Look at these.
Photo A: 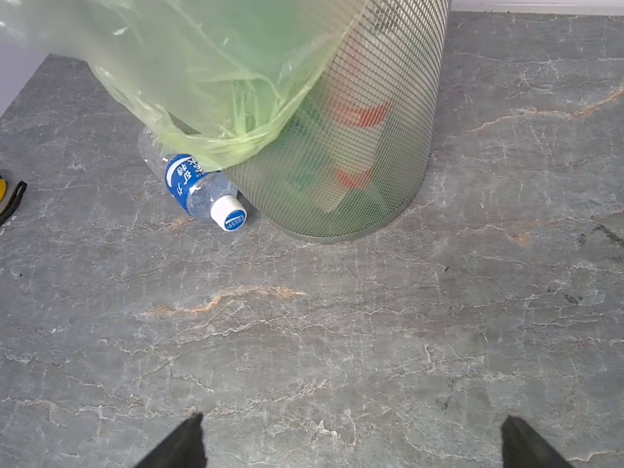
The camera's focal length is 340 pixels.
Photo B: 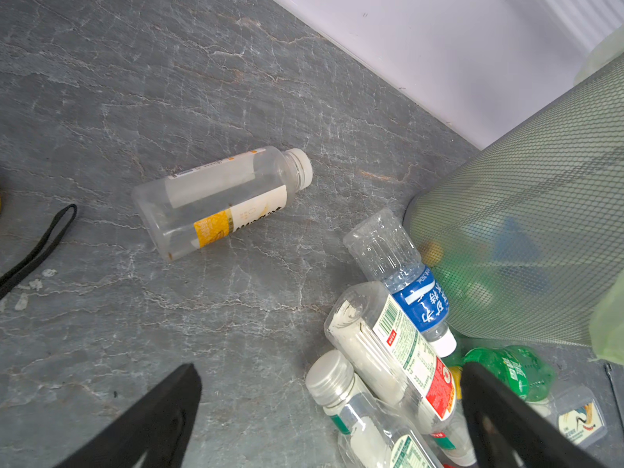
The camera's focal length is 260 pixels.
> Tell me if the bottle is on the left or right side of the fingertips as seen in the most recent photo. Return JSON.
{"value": "left"}
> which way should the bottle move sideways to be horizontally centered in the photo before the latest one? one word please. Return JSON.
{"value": "right"}
